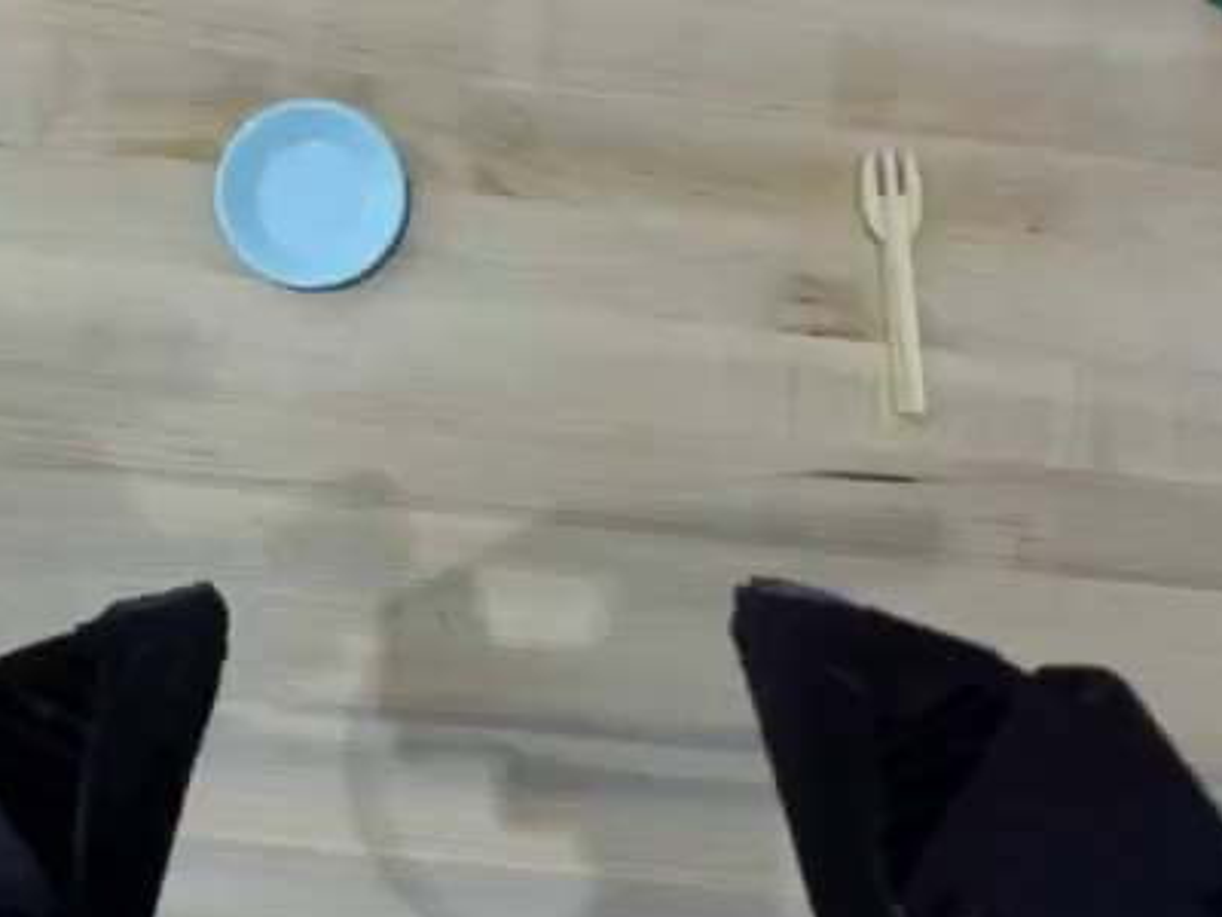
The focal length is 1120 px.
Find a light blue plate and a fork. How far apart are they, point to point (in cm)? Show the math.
Light blue plate: pixel (313, 194), depth: about 47.0 cm
Fork: pixel (890, 172), depth: about 48.1 cm
Difference across the image: about 24.7 cm
Depth difference = 48.1 - 47.0 = 1.1 cm
Distance = sqrt(difference across the image^2 + depth difference^2) = sqrt(24.7^2 + 1.1^2) = 24.7 cm
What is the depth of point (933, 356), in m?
0.482
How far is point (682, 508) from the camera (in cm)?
47.5
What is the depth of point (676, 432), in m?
0.476
